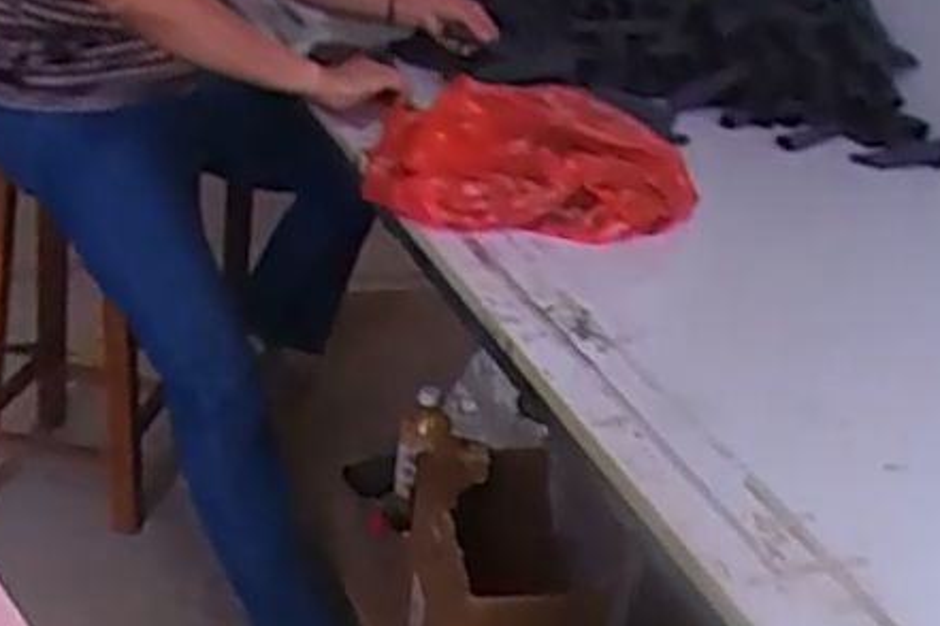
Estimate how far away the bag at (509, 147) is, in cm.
138.3
